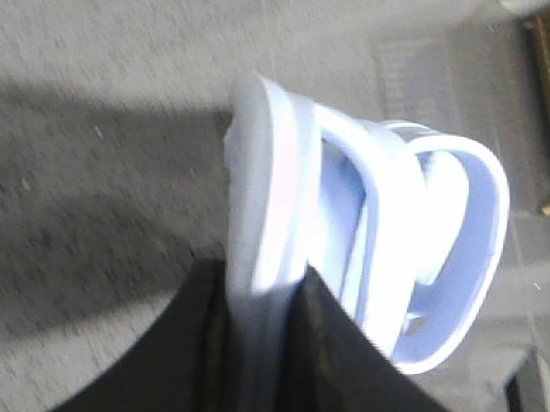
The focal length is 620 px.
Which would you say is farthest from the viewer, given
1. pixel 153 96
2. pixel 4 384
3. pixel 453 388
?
pixel 453 388

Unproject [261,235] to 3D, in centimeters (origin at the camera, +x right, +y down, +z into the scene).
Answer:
(-0.2, 0.5, 10.8)

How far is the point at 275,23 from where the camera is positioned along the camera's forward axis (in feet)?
1.559

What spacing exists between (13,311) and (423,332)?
16.1cm

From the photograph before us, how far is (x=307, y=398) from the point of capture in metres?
0.086

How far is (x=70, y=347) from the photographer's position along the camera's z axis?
27.5 centimetres

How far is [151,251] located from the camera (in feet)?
1.064

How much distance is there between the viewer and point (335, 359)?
0.281 feet

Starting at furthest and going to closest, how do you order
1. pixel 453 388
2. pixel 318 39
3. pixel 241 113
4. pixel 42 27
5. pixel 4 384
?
pixel 453 388
pixel 318 39
pixel 42 27
pixel 4 384
pixel 241 113

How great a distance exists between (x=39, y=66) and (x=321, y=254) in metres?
0.180

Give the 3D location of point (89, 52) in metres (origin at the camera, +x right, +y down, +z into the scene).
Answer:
(-0.094, -0.077, 0.309)

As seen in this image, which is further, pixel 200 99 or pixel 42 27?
pixel 200 99

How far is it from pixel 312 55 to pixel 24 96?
0.971ft

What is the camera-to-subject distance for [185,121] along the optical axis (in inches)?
14.34

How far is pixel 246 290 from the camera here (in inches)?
4.27

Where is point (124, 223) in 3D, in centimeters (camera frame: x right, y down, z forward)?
(-7.5, 0.9, 31.2)

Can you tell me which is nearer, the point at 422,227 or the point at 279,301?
the point at 279,301

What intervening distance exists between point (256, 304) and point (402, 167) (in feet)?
0.226

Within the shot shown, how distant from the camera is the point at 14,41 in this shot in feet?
0.893

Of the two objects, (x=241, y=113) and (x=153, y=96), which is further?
(x=153, y=96)

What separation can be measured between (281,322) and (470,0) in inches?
42.92

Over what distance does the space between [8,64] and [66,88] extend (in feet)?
0.102

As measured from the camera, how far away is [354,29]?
1.990 feet
